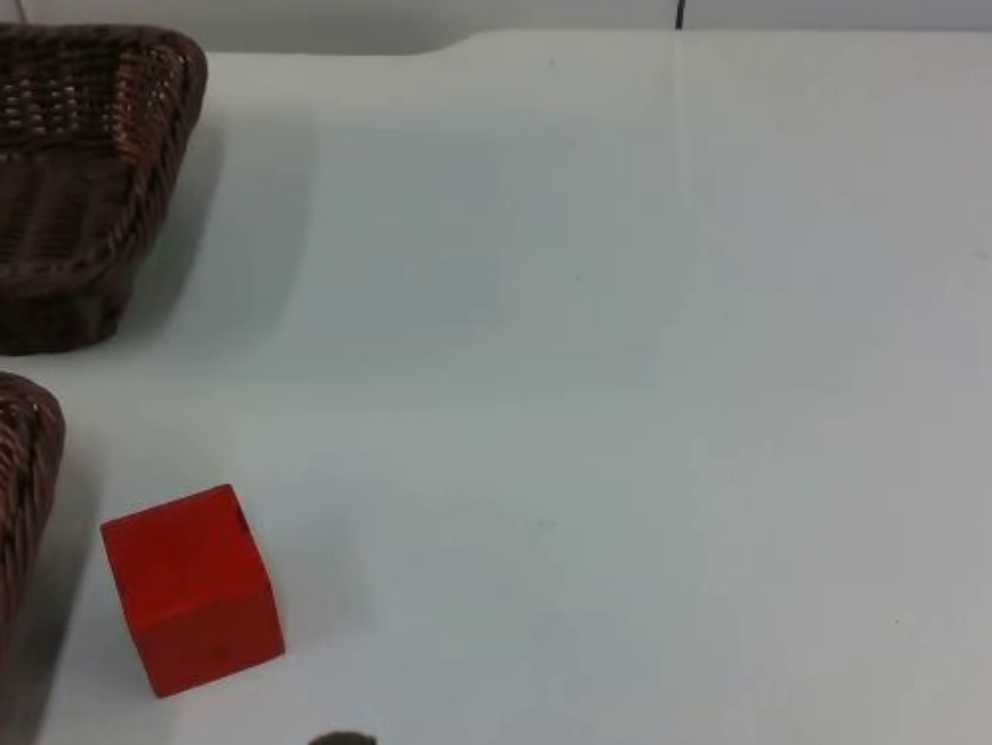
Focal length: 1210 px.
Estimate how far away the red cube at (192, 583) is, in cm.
44.1
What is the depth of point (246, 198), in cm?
63.0
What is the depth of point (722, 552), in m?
0.47
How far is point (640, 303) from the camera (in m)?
0.57
